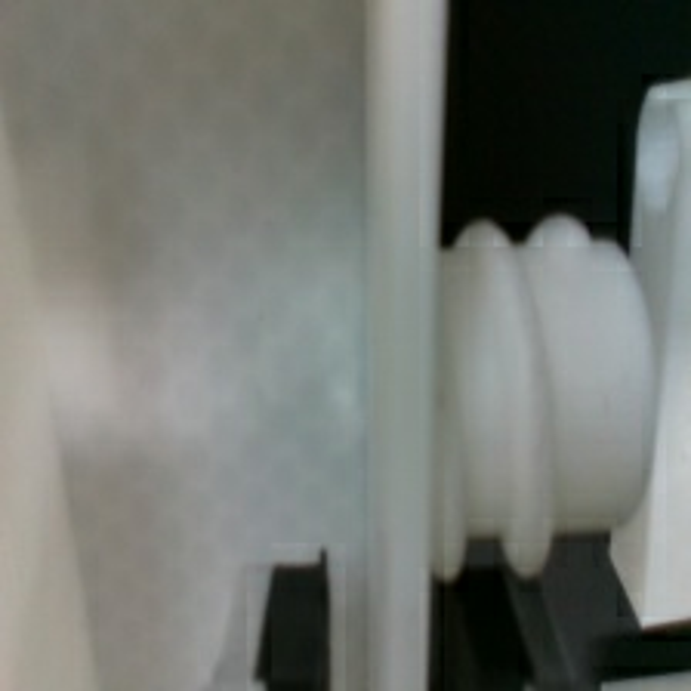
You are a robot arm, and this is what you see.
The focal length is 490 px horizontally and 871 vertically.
<question>Not the pixel distance, the real one: how far is the point at (229, 177) from the point at (316, 211)?</question>
<answer>Around 1.4 cm</answer>
<question>Give the depth of the point at (229, 177) relative to the camera.</question>
<answer>Around 7.8 cm</answer>
<question>Is the separation between the point at (26, 115) and the camera under 18 cm? Reply YES or NO.</question>
<answer>YES</answer>
<question>depth of the point at (263, 282)</question>
<answer>Around 8.2 cm</answer>
<question>the point at (316, 211) further from lens than the point at (427, 72)
Reply YES or NO.</question>
<answer>YES</answer>
<question>How far does the camera sit from the point at (186, 362)?</question>
<answer>Around 8.4 cm</answer>
<question>Depth estimate for the point at (131, 569), please.</question>
<answer>Around 9.3 cm</answer>
